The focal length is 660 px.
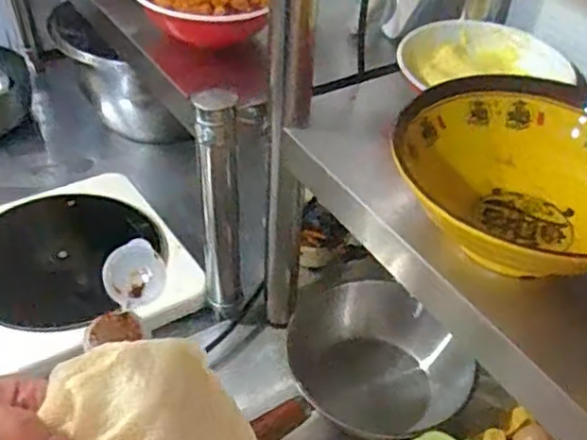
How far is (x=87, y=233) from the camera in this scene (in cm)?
76.0

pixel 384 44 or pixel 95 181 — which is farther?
pixel 95 181

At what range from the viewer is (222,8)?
1.943ft

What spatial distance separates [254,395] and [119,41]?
0.463 meters

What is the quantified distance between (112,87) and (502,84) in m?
0.566

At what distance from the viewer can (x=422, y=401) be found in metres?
0.675

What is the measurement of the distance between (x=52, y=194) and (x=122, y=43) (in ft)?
0.674

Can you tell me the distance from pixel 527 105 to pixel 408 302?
25.2cm

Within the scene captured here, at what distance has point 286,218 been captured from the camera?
2.169ft

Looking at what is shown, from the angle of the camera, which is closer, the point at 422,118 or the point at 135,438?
the point at 135,438

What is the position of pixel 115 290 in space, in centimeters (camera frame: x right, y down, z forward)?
(-14.9, 6.0, 55.8)

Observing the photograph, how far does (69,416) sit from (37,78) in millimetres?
928

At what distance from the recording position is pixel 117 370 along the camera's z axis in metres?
0.304

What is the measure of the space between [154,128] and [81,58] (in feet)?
0.472

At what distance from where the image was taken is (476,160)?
497 mm

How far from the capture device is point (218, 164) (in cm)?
60.3

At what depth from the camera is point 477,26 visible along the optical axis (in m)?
0.605

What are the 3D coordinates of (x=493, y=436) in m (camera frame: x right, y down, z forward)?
(0.187, 0.202, 0.601)

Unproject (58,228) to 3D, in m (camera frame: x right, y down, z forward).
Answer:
(-0.270, 0.010, 0.770)

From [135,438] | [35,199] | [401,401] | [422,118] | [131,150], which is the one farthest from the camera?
[131,150]

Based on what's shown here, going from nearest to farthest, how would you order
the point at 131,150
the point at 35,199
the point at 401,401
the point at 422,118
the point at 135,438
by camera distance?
the point at 135,438
the point at 422,118
the point at 401,401
the point at 35,199
the point at 131,150

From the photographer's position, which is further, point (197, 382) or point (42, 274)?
point (42, 274)

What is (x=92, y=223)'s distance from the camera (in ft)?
2.544
